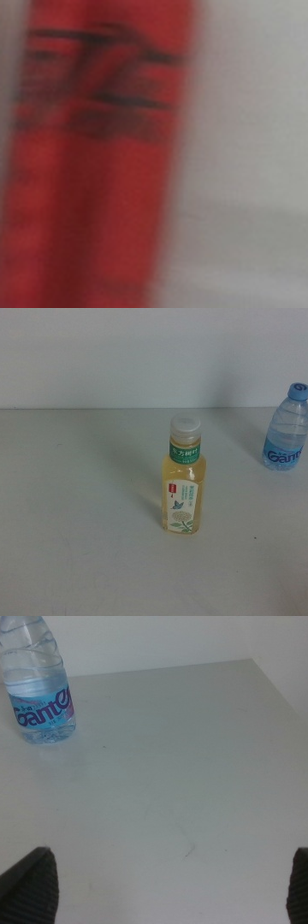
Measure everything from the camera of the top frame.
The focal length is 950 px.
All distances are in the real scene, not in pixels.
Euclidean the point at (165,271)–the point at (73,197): 7 centimeters
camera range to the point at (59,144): 27 centimeters
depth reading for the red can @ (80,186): 27 centimeters
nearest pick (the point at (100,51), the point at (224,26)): the point at (100,51)
